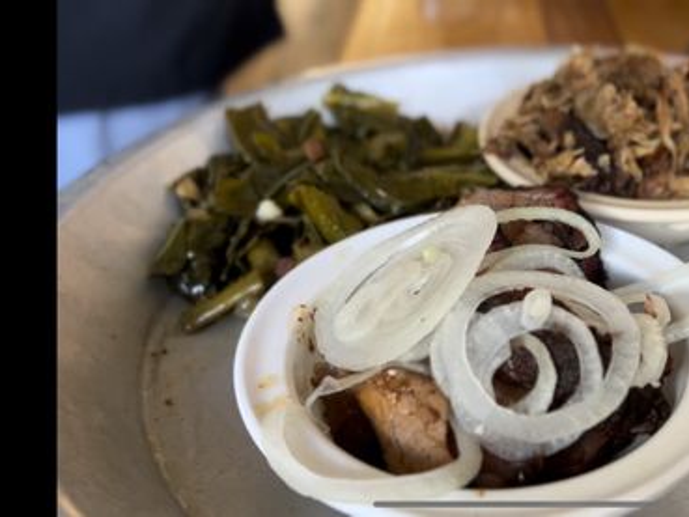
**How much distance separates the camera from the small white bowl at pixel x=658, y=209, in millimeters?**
About 489mm.

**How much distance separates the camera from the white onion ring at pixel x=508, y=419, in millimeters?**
About 375mm.

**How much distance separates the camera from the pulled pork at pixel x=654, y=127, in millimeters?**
About 506mm.

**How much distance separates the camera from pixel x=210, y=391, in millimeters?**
About 457mm.

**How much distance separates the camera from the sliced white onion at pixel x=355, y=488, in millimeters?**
About 369mm.

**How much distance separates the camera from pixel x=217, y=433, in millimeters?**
About 440mm.

